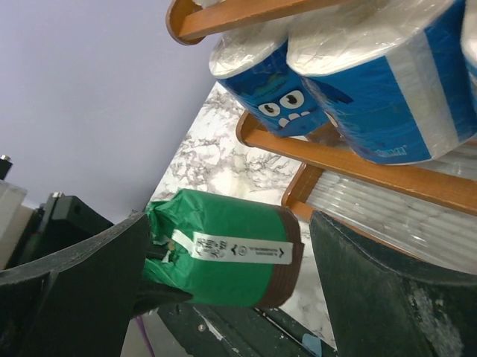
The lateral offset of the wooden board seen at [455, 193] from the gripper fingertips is 14.2 cm right.
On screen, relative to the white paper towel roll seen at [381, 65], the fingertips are lower.
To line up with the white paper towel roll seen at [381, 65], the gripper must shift right.
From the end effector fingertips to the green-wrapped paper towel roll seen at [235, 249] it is 10.4 cm.
